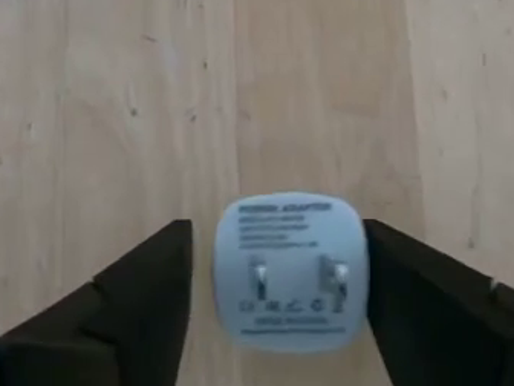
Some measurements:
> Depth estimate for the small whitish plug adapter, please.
99mm
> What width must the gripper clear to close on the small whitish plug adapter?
30mm
